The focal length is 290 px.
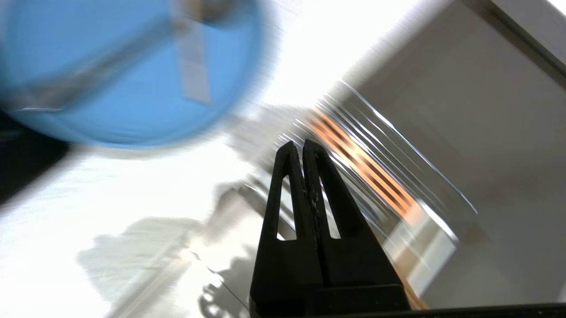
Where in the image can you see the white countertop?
[133,198]

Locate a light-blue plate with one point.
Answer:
(124, 88)

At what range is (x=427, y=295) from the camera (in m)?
0.519
